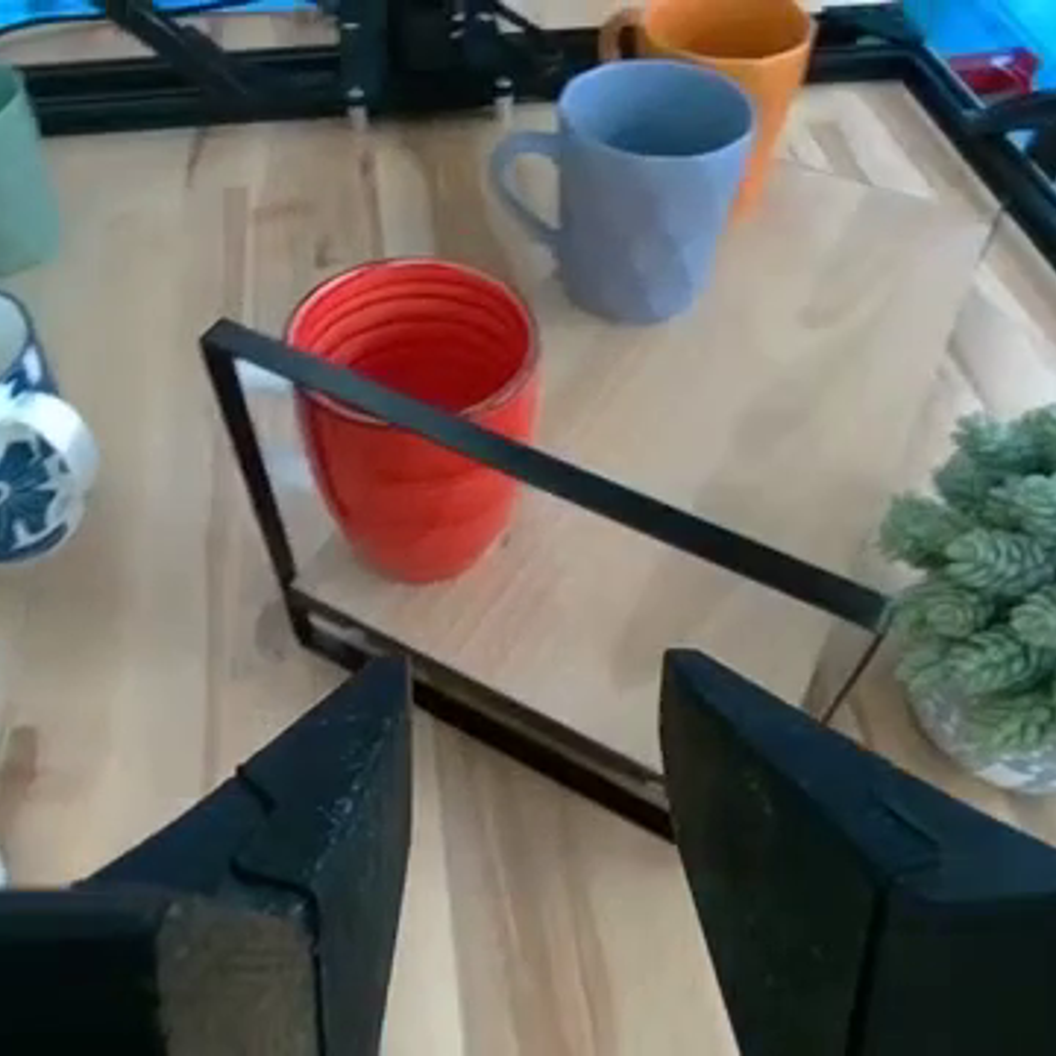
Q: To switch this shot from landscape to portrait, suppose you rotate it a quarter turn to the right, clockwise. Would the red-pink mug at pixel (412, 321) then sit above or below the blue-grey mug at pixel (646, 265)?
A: above
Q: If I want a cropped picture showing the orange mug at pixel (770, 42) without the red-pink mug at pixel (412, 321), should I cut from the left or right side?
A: left
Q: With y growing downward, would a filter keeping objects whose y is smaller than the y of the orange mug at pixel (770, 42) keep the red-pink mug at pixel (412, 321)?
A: no
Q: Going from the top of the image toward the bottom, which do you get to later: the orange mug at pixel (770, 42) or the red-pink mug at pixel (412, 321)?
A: the red-pink mug
